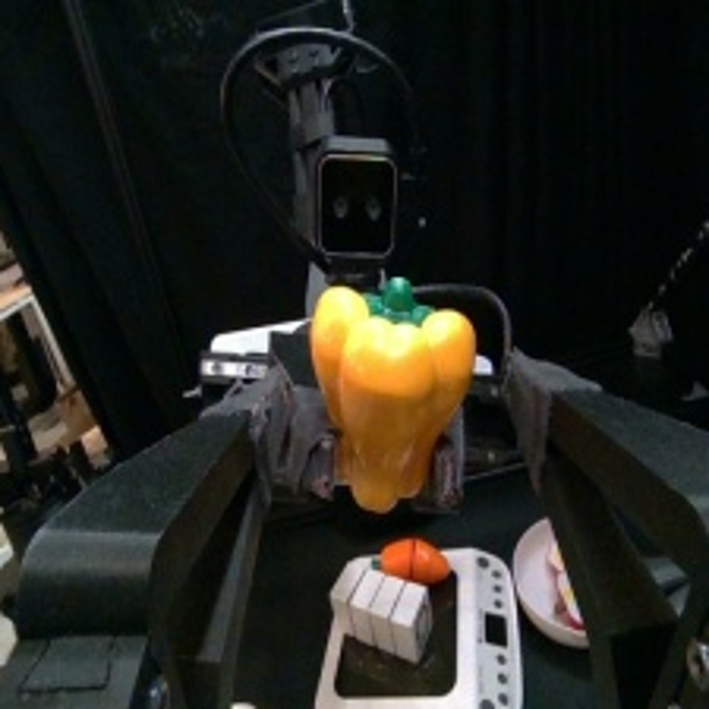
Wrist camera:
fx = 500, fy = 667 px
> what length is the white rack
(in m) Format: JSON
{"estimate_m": 0.100}
